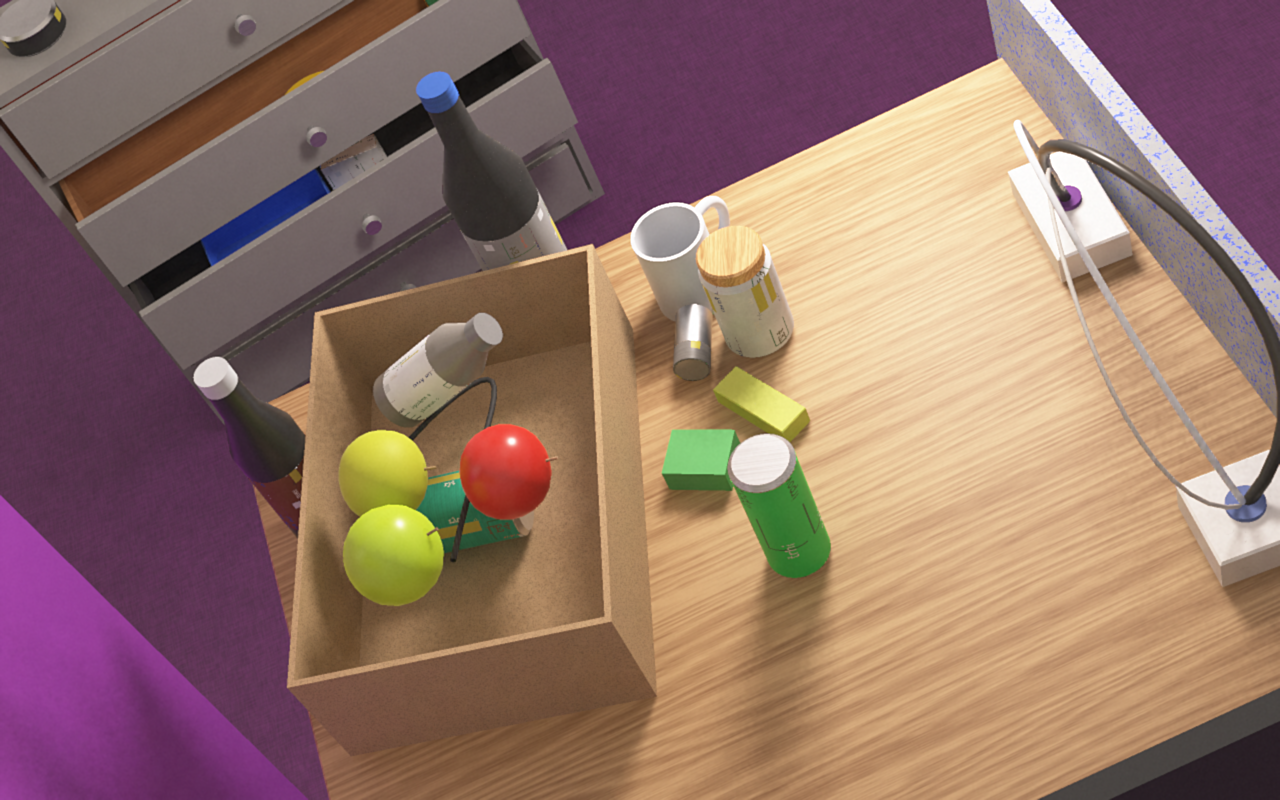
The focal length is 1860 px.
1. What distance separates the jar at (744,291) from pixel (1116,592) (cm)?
39 centimeters
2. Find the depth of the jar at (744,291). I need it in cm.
156 centimeters
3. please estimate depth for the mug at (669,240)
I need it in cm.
168 centimeters
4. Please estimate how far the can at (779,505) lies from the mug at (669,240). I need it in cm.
37 centimeters
